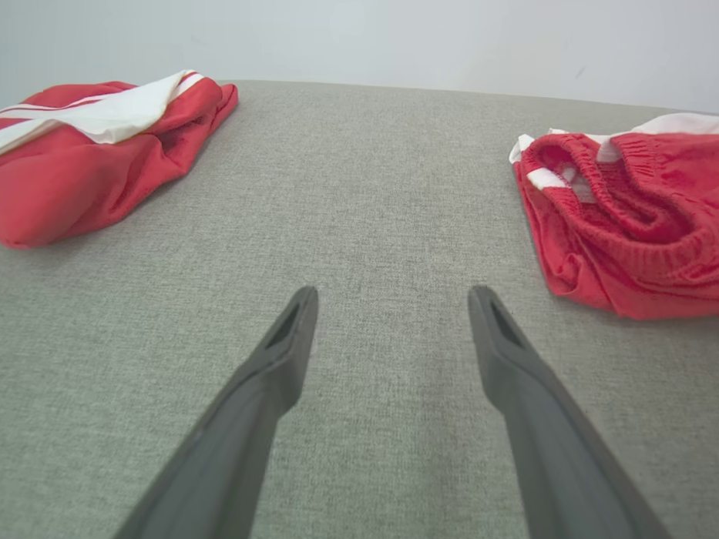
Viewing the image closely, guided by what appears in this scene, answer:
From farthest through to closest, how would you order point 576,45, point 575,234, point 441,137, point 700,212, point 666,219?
point 576,45 → point 441,137 → point 575,234 → point 666,219 → point 700,212

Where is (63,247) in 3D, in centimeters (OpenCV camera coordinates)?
(-16.5, -1.2, 21.8)

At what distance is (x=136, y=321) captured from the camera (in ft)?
0.591

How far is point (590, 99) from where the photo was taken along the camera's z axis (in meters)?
0.580

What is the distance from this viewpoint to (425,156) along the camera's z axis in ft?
0.895

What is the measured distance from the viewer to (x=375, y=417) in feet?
0.474

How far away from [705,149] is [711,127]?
0.031 meters

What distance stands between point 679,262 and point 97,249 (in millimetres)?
281

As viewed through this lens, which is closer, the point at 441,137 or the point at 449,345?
the point at 449,345

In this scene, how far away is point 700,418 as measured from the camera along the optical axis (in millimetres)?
138

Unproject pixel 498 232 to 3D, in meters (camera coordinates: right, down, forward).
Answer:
(0.080, -0.022, 0.212)

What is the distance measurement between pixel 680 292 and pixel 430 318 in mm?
106

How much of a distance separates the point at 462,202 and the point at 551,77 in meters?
0.491

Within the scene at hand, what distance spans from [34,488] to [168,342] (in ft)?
0.224

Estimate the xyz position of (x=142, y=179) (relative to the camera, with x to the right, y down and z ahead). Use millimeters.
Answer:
(-131, -55, 238)

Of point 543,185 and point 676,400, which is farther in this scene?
point 543,185

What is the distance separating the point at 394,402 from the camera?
0.148 metres

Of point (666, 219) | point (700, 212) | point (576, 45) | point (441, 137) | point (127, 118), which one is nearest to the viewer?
point (700, 212)

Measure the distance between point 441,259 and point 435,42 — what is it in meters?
0.513

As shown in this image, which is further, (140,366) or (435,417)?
(140,366)

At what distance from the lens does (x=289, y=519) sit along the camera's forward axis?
0.123 metres

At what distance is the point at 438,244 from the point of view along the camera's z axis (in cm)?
20.6

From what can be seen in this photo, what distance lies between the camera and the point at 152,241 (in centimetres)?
21.7
